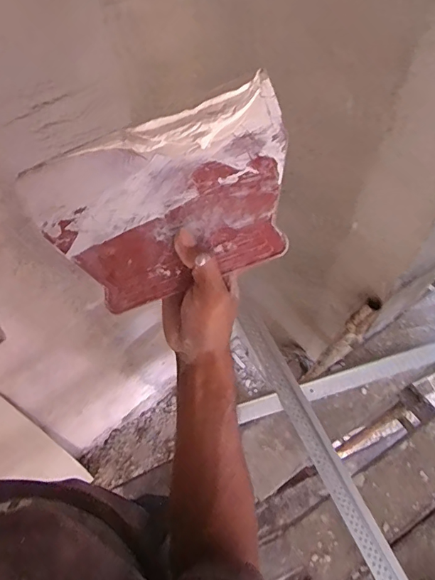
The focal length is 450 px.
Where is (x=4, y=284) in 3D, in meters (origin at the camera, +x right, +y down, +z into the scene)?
(-0.530, -0.013, 1.111)

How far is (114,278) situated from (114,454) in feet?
7.774

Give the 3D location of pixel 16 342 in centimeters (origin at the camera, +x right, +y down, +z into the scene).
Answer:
(-59.9, 15.6, 133.2)

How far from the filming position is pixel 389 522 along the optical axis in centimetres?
66.4

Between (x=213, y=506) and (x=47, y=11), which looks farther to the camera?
(x=47, y=11)

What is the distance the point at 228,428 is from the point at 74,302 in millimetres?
1044

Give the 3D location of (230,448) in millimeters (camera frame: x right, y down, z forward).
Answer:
(12, 149, 419)

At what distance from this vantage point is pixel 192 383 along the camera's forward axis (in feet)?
1.365

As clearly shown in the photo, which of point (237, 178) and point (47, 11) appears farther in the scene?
point (47, 11)

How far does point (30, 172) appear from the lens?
1.243ft

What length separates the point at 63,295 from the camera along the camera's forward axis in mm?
1297

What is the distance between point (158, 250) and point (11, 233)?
0.758 meters

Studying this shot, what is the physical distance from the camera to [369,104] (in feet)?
2.017

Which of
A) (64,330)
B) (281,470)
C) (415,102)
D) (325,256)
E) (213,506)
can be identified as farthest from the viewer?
(64,330)

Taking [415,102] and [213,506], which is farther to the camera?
[415,102]

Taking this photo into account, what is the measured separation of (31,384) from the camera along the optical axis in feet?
5.141

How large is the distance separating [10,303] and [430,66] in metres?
1.080

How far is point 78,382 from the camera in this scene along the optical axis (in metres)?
1.775

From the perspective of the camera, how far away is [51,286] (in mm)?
1230

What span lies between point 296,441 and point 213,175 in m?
0.502

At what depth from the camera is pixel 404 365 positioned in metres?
0.727

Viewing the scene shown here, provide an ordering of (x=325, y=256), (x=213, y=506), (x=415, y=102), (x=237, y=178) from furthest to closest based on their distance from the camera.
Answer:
(x=325, y=256), (x=415, y=102), (x=213, y=506), (x=237, y=178)

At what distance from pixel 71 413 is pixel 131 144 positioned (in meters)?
1.846
